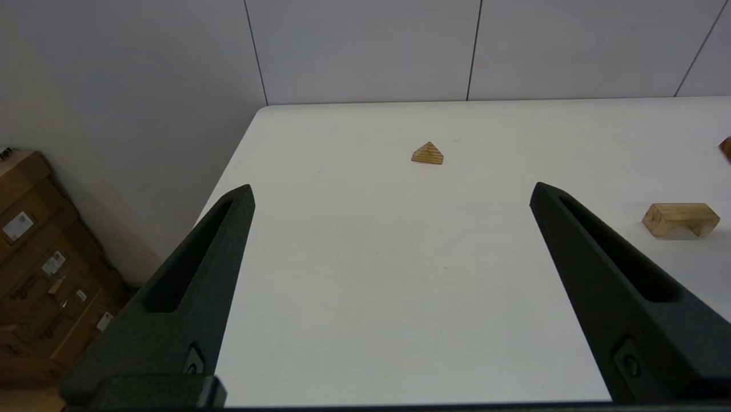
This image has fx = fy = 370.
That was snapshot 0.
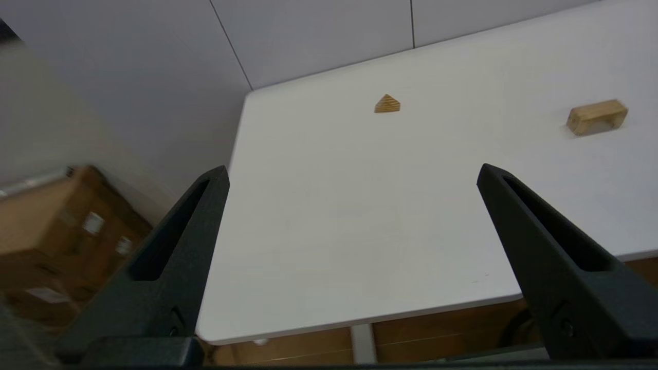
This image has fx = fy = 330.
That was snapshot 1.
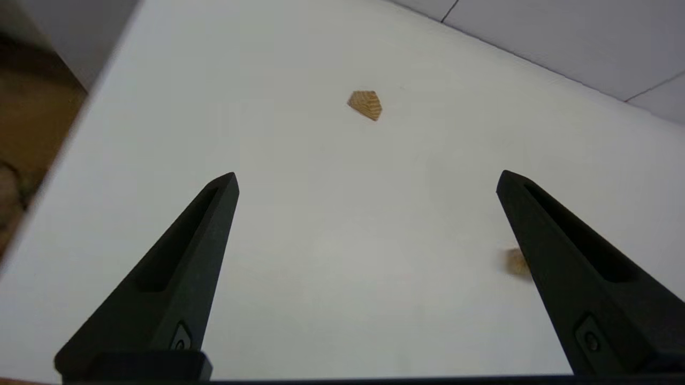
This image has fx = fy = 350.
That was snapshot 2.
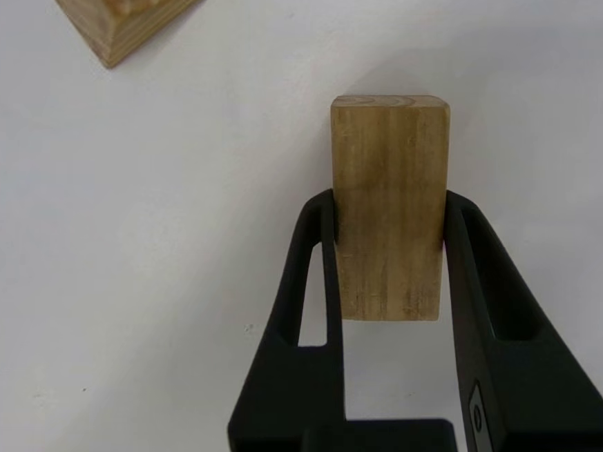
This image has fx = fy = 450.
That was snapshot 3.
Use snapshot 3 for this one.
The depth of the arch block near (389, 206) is 11.1 centimetres.
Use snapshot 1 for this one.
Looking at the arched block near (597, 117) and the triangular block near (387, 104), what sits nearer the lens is the arched block.
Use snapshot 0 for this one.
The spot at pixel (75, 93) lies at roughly 75.1 centimetres from the camera.
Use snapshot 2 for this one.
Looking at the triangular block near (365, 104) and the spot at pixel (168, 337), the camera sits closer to the spot at pixel (168, 337).
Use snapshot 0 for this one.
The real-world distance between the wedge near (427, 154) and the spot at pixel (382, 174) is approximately 8.0 centimetres.
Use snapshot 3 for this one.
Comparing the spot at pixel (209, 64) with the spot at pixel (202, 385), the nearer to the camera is the spot at pixel (209, 64).
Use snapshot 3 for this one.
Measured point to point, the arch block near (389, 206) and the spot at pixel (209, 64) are 7.3 centimetres apart.
